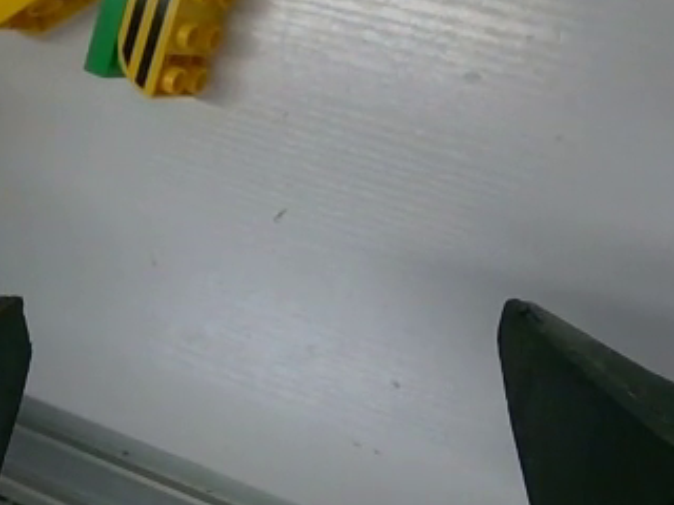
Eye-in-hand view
**Give me the range from the camera to the spot at pixel (546,259). (in m) Answer in JSON.**
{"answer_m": 0.270}

**Estimate the distance from the camera to the spot at pixel (582,167). (in m) Answer in JSON.**
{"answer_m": 0.261}

**Does the spot at pixel (201,407) lie farther from the camera than the spot at pixel (451,253)? Answer in JSON.**
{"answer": true}

**What's the range from the camera to the spot at pixel (428,148), in m? Answer in JSON.**
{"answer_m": 0.276}

**how far away is the spot at pixel (491,390) from the camera in this shot
(in m) Answer in JSON.**
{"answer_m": 0.285}

**Could you estimate how far the spot at pixel (43,5) is from the camera, in m? Answer in JSON.**
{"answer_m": 0.295}

**Say how far the spot at pixel (491,390) is from the spot at pixel (546,259). (in m) Answer in JSON.**
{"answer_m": 0.049}

